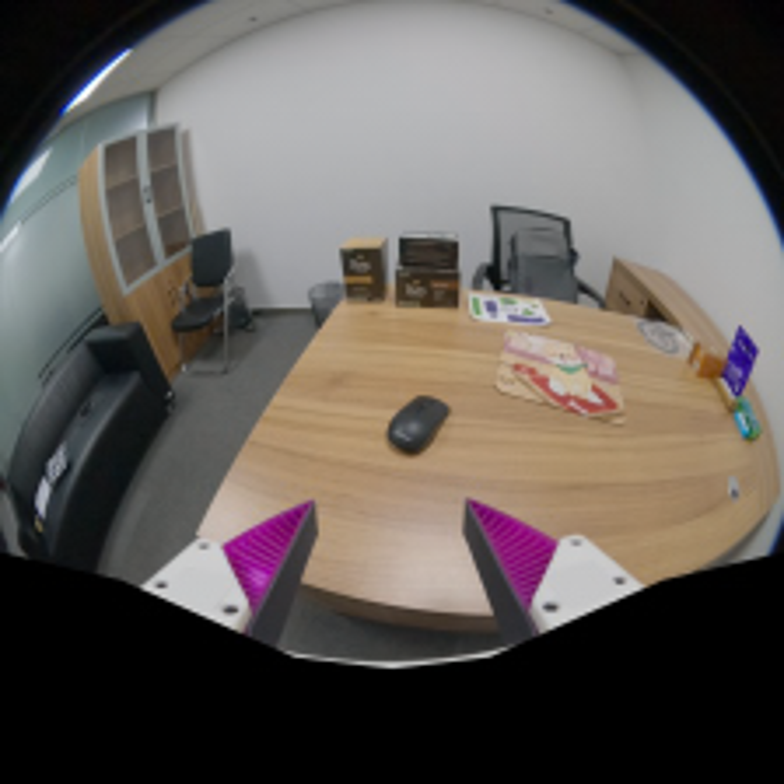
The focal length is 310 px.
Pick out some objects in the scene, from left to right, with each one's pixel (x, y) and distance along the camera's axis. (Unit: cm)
1. black chair: [211, 253]; 159.9 cm
2. gray trash can: [327, 295]; 200.1 cm
3. brown cardboard box: [365, 260]; 66.2 cm
4. black computer mouse: [414, 425]; 41.0 cm
5. brown cardboard box: [414, 288]; 67.6 cm
6. white printed paper: [481, 306]; 70.6 cm
7. black chair: [530, 250]; 115.5 cm

